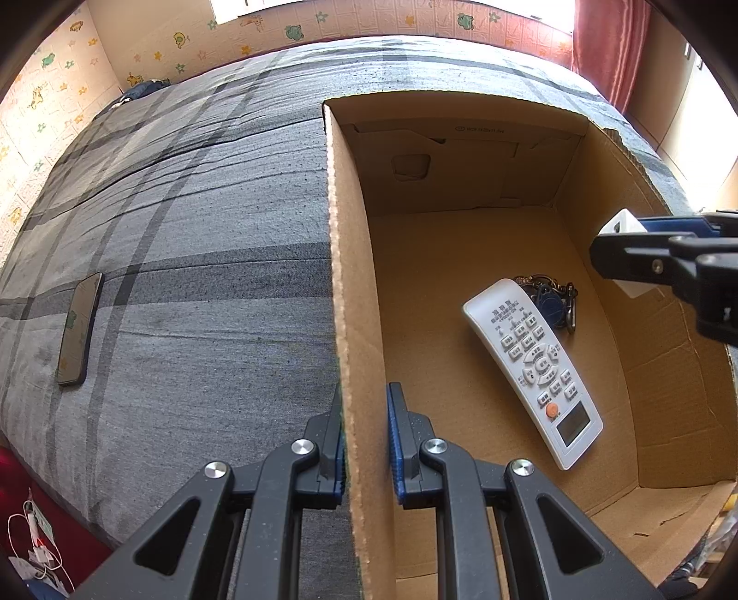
(1) what depth is pixel 351,411 at
(A) 3.7 cm (B) 6.9 cm
Solution: B
(2) What depth does the camera see pixel 309,332 at?
(A) 11.0 cm (B) 64.8 cm (C) 35.9 cm (D) 19.9 cm
Solution: D
(3) please estimate depth for pixel 251,148
(A) 69.6 cm (B) 32.3 cm (C) 15.0 cm
Solution: B
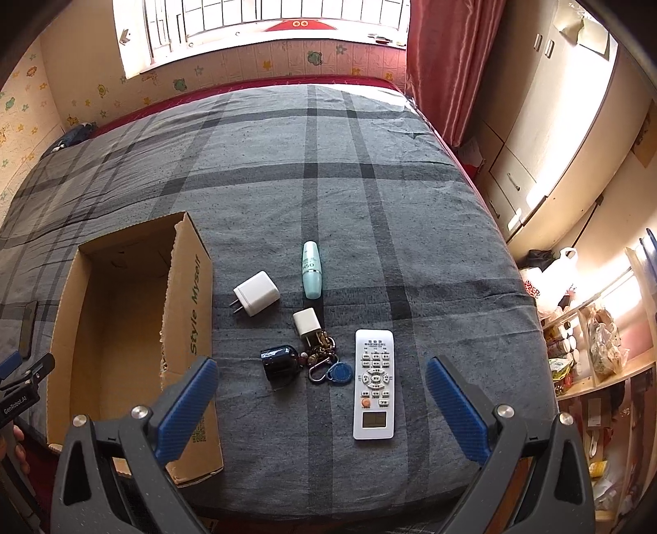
(4) what depth is pixel 445,198 at
(A) 44.5 cm (B) 26.7 cm
Solution: A
(5) What depth does the camera see pixel 437,208 at?
(A) 43.4 cm (B) 64.4 cm
Solution: A
(6) please estimate depth for pixel 205,135
(A) 21.3 cm (B) 56.6 cm (C) 34.8 cm (D) 92.3 cm
Solution: B
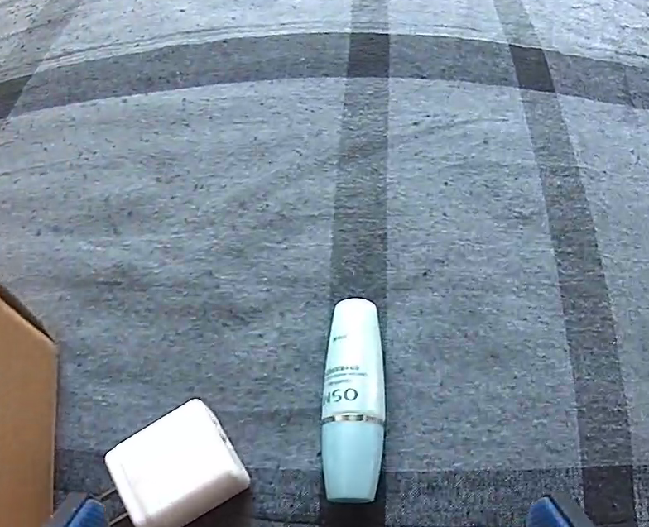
(7) what depth is pixel 191,199 at
(A) 28.3 cm (B) 17.9 cm (C) 70.0 cm (D) 44.5 cm
Solution: A
(8) What depth does the camera see pixel 333,486 at?
(A) 18.7 cm (B) 13.2 cm
Solution: A
(9) please estimate depth for pixel 201,81
(A) 16.5 cm (B) 33.9 cm (C) 3.9 cm (D) 8.0 cm
Solution: B
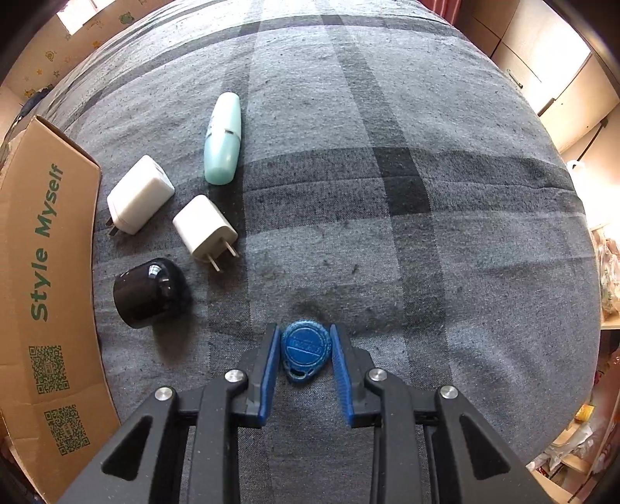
(10) what depth is pixel 386,353 at
(A) 1.6 cm (B) 6.3 cm (C) 3.2 cm (D) 12.2 cm
Solution: D
(11) What depth does the camera see pixel 281,330 at?
(A) 38.4 cm (B) 22.2 cm (C) 7.4 cm (D) 12.8 cm
Solution: D
(12) please estimate depth for pixel 484,118
(A) 1.9 cm (B) 7.4 cm (C) 14.3 cm (D) 3.8 cm
Solution: C
